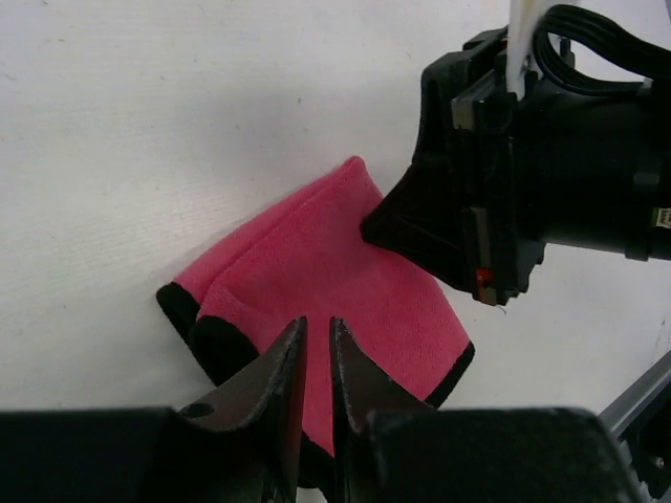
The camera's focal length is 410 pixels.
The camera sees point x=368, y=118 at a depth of 0.27 m.
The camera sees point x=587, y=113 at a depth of 0.13 m.
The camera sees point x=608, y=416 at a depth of 0.37 m.
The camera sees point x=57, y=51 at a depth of 0.19 m.
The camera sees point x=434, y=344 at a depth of 0.25 m.
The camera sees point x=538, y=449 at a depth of 0.03 m.
